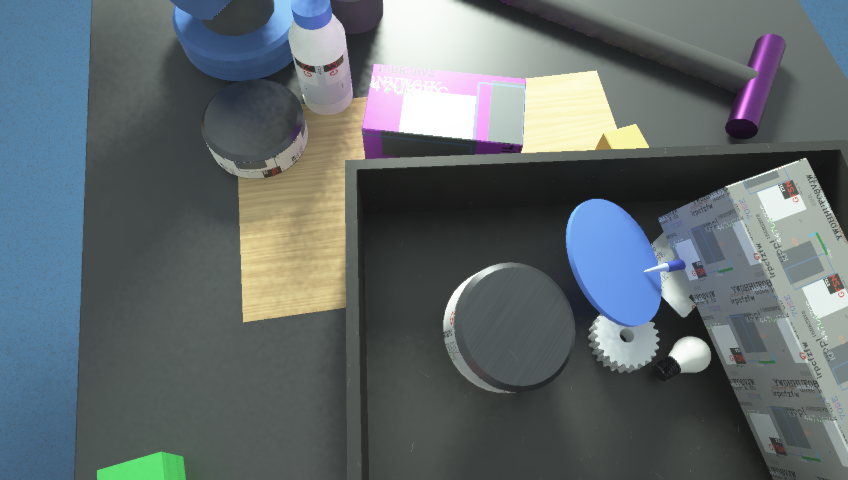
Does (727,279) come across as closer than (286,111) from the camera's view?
Yes

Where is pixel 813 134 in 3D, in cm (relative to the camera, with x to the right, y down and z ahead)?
(35.8, -9.7, 54.0)

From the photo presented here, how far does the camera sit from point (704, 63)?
542 millimetres

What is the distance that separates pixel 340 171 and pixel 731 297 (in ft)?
1.042

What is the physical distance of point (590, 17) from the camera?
1.843ft

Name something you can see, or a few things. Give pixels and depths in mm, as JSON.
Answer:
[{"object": "coaster", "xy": [613, 263], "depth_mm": 408}, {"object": "bulb", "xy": [684, 358], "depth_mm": 425}]

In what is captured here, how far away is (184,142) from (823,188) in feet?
1.743

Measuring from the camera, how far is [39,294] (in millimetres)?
1327

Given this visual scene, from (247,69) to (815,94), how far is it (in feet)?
1.749

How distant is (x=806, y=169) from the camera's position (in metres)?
0.376

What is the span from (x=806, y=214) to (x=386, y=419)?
0.309 meters

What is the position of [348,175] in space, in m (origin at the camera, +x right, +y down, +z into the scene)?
(-0.054, -0.046, 0.424)

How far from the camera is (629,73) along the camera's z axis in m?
0.565

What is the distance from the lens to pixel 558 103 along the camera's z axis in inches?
21.56

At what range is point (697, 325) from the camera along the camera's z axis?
1.504ft

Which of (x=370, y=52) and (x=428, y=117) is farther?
(x=370, y=52)

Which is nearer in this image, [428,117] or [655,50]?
[428,117]

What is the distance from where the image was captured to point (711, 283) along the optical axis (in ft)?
1.329
